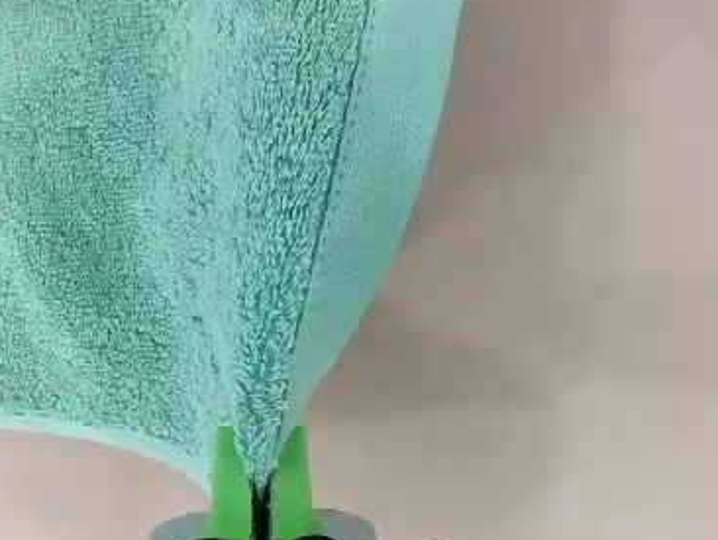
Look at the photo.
Find the depth of the towel at pixel <48, 114>. In cm, please. A rough figure will do. Digits only.

20

How distant is the towel at pixel <48, 114> from the point at <715, 295>? In cm, please. A rough figure will do. Digits only.

21

how far away is the point at <134, 24> from the point at <552, 52>
In cm, please. A rough figure will do. Digits only.

12

Find the depth of the point at <134, 24>. In cm, please. A rough figure will do. Digits only.

19

The point at <713, 486> vs the point at <226, 523>: is the first one farther from the camera?

Yes

Compute the depth of the point at <715, 295> in camera coordinates. In cm, please. A rough figure will do. Digits only.

20

depth from camera for the point at <552, 52>
In cm, please. A rough figure will do. Digits only.

18

How far away from the viewer does the point at <165, 28> sit? In cm, please. A rough figure will do. Digits only.

18

